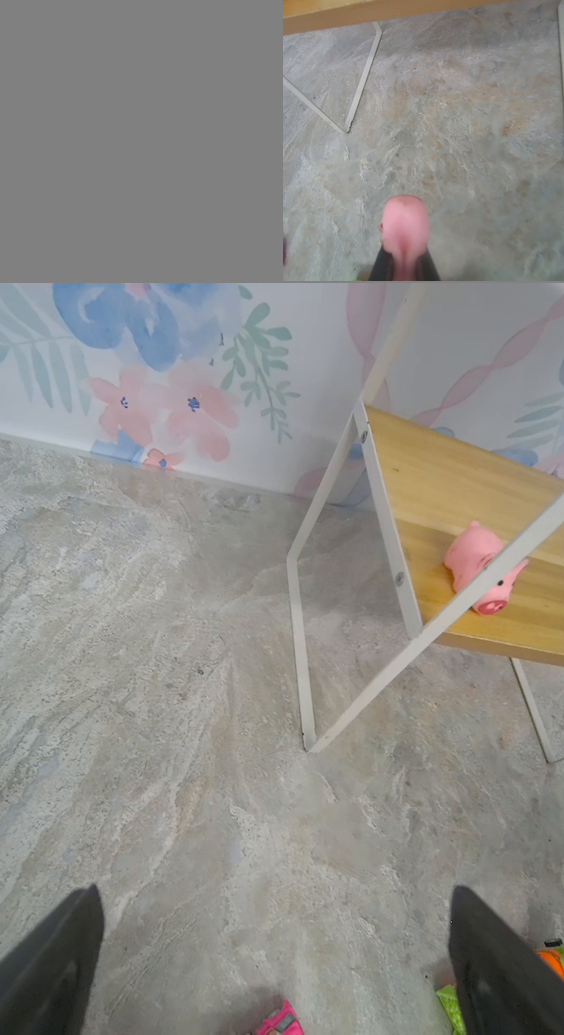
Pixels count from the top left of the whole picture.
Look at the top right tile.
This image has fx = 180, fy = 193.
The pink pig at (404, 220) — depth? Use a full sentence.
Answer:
Relative to the camera, the pink pig at (404, 220) sits at a depth of 7.9 cm.
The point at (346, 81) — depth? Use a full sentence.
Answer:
Relative to the camera, the point at (346, 81) sits at a depth of 30.5 cm.
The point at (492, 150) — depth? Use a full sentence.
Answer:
Relative to the camera, the point at (492, 150) sits at a depth of 21.3 cm.
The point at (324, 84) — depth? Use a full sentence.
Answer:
Relative to the camera, the point at (324, 84) sits at a depth of 31.6 cm.
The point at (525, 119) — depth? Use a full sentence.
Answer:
Relative to the camera, the point at (525, 119) sits at a depth of 22.1 cm.
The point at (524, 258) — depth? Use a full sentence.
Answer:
Relative to the camera, the point at (524, 258) sits at a depth of 17.2 cm.
